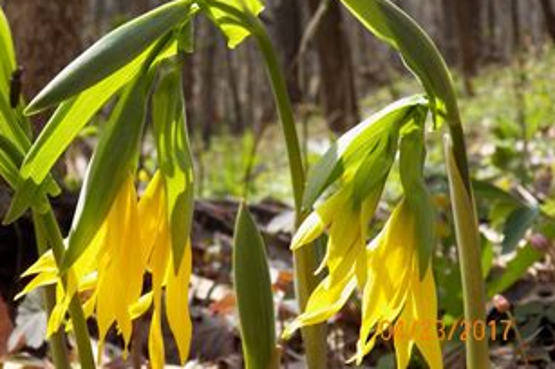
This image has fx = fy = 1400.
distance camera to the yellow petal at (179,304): 18 in
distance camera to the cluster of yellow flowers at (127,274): 18 in
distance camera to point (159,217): 18 in
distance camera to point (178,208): 18 in
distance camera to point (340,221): 18 in
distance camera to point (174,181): 18 in
